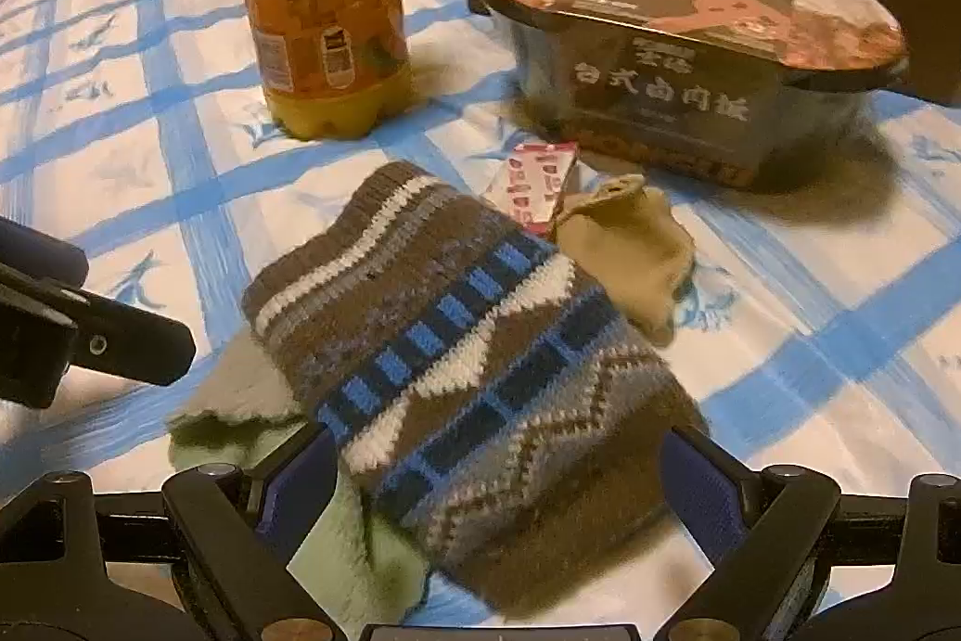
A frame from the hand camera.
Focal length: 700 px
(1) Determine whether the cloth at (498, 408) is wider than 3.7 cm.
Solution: yes
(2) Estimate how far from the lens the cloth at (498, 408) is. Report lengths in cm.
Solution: 19.6
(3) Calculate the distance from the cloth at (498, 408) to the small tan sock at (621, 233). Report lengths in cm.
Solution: 9.8
